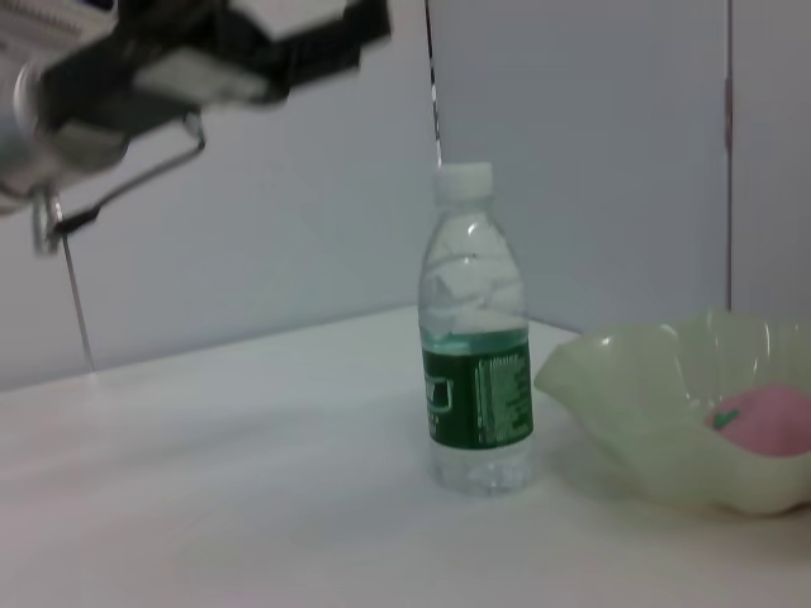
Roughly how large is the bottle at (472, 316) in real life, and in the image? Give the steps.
Real size ≈ 17.9 cm
Edges: (464, 165), (483, 494)
Size in pixels = √((483 - 464)² + (494 - 165)²) = 330 px
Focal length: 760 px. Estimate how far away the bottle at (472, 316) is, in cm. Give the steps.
Depth = focal length · real size / size in pixels = 760 · 17.9 / 330 = 41.2 cm
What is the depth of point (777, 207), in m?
0.506
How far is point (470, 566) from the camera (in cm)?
36.1
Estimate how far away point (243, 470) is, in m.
0.492
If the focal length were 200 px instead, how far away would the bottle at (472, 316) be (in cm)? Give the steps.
Depth = focal length · real size / size in pixels = 200 · 17.9 / 330 = 10.8 cm
